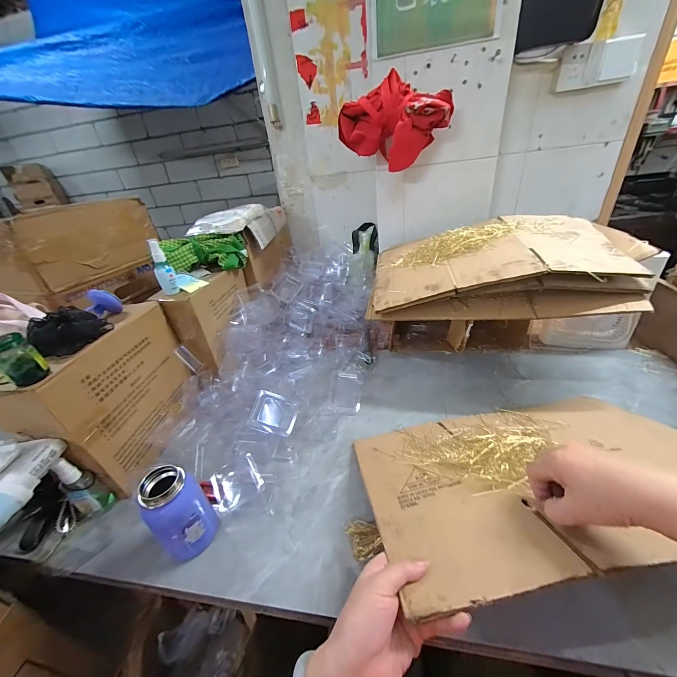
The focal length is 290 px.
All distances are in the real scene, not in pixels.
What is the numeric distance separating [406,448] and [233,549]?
320mm

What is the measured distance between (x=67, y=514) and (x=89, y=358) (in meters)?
0.294

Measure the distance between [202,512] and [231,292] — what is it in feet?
1.866

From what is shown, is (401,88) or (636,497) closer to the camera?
(636,497)

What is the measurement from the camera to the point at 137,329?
0.579 metres

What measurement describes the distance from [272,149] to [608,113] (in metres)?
1.046

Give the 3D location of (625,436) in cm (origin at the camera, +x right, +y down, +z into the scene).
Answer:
(46.9, 16.0, 47.1)

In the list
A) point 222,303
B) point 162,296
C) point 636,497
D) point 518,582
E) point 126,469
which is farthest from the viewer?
point 222,303

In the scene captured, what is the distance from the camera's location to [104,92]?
163.5cm

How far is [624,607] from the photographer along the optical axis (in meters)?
0.352

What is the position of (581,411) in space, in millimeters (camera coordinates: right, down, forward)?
(486, 146, 576)

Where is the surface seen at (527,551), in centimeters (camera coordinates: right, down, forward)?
(18.8, 21.2, 28.6)

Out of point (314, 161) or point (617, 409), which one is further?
point (314, 161)

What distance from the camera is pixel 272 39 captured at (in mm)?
860

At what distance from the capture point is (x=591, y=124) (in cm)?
87.8

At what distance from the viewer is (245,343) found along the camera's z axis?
2.469 ft

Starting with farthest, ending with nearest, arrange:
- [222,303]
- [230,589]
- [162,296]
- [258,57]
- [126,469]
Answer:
[258,57], [222,303], [162,296], [126,469], [230,589]

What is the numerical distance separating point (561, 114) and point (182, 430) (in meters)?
1.362

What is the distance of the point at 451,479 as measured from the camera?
1.352 ft

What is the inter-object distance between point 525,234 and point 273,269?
2.414 ft

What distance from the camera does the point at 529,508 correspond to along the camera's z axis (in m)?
0.333

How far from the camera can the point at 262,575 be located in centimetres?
41.2

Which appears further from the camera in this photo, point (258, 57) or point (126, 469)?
point (258, 57)
